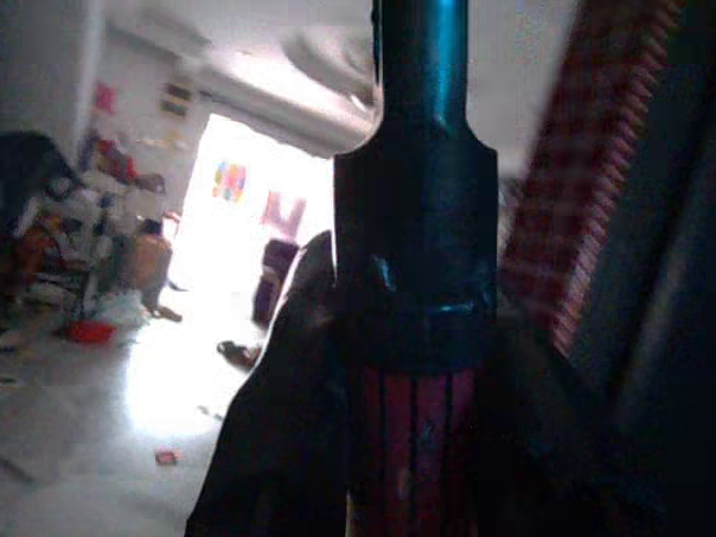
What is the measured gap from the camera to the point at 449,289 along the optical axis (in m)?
0.062

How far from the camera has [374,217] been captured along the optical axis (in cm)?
6.3

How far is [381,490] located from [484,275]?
0.035 m

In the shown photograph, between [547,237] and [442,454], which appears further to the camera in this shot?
[547,237]

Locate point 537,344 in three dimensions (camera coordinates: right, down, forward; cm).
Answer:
(2.6, 1.1, 6.9)

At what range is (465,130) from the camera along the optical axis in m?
0.063

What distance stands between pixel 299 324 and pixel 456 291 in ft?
0.078

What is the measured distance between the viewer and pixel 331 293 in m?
0.074

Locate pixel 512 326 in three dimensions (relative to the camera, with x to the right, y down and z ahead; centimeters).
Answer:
(2.3, 0.9, 7.1)

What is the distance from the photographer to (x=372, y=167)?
62mm

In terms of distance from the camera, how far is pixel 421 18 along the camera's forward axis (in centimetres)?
6.1

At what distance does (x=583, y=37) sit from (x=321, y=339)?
2.723ft

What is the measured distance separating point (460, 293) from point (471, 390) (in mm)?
14

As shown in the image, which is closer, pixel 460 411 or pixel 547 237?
pixel 460 411

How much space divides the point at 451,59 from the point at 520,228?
0.726 meters

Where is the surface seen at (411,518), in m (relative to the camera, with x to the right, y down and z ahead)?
(0.008, 0.037, 0.071)

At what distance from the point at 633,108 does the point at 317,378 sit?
73.0 cm

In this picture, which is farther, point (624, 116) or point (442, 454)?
point (624, 116)

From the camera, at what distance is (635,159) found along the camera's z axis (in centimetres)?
65.9

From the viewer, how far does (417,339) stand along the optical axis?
2.45 inches

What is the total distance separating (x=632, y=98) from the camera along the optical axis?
641 mm
